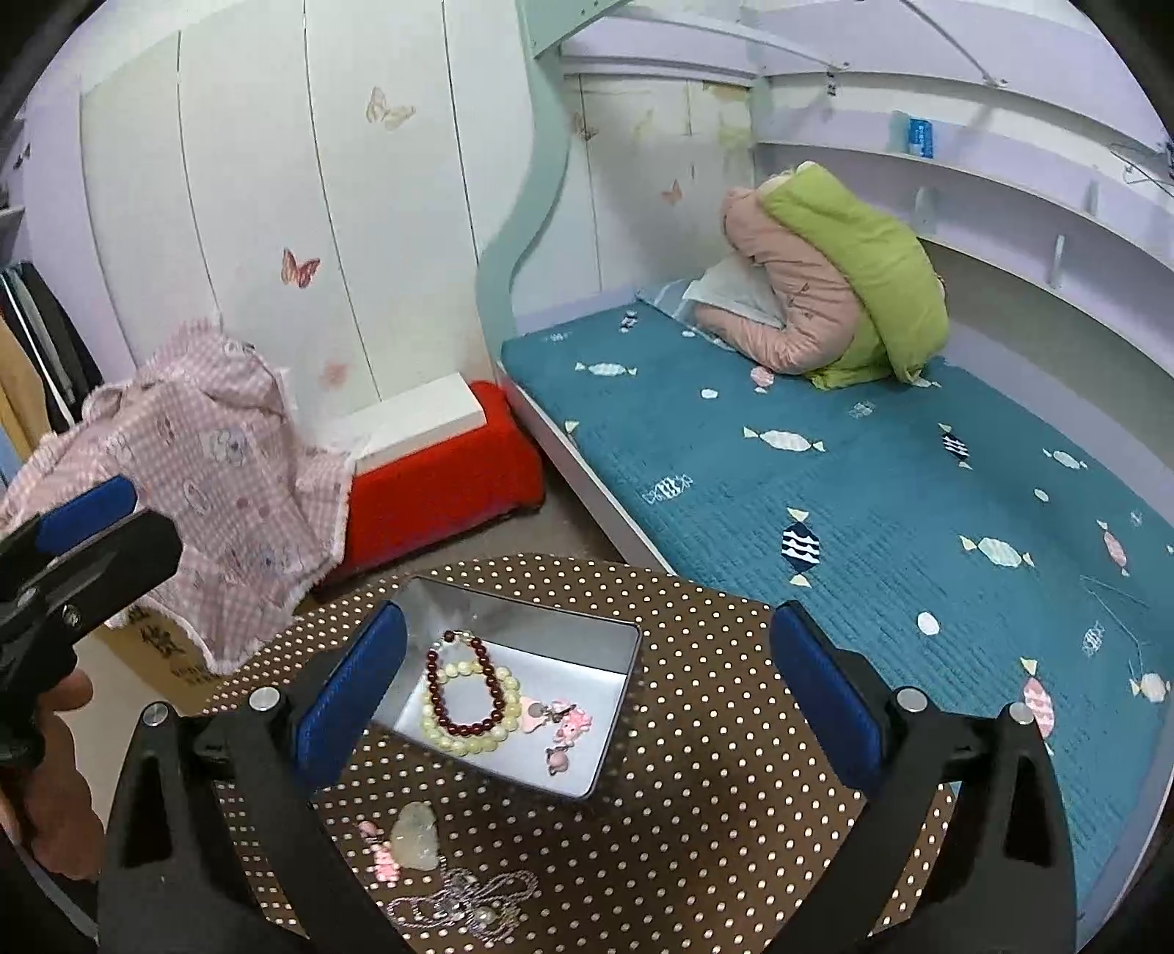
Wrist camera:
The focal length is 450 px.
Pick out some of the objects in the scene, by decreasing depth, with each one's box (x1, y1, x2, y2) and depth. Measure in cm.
- red stool: [327, 381, 544, 582], 120.1 cm
- white box: [312, 374, 486, 475], 118.0 cm
- pink quilt: [694, 189, 864, 374], 91.2 cm
- green blanket: [759, 163, 948, 388], 83.1 cm
- gray metal tray: [373, 577, 641, 799], 26.1 cm
- dark red bead bracelet: [426, 630, 506, 738], 24.3 cm
- pink keychain charm: [555, 706, 593, 743], 23.7 cm

